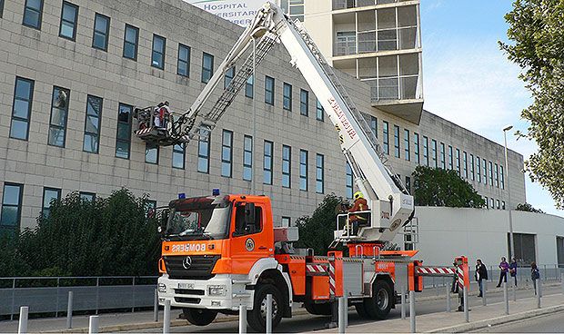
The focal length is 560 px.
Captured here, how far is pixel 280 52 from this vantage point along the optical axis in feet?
104

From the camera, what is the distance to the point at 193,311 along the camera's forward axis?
1451 cm

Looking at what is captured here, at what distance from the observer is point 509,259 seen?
42688 mm

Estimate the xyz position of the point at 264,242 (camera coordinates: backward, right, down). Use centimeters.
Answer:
(-1344, -43, 183)

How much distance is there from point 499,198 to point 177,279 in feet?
167

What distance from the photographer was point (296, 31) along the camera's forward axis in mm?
19609

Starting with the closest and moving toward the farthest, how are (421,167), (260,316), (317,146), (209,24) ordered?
(260,316) → (209,24) → (317,146) → (421,167)

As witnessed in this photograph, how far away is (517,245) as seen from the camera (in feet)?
144

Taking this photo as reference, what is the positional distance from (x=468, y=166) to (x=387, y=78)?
17603 mm

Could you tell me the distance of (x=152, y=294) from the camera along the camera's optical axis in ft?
60.7

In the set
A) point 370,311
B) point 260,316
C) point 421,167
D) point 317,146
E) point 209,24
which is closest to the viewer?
point 260,316

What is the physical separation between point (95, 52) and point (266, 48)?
266 inches

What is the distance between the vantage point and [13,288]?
50.5 ft

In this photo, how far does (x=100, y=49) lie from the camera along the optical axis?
22.2 meters

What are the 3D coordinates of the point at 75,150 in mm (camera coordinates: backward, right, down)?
(-20891, -7735, -632)

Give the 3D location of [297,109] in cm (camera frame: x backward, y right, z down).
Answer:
(-3194, 86, -332)

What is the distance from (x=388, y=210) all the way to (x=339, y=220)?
1.67 m

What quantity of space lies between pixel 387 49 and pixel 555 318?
24784 mm

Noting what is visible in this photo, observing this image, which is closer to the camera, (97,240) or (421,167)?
(97,240)

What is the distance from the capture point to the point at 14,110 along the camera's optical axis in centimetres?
1931

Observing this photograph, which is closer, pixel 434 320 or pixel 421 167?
pixel 434 320

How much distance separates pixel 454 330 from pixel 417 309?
7745 mm
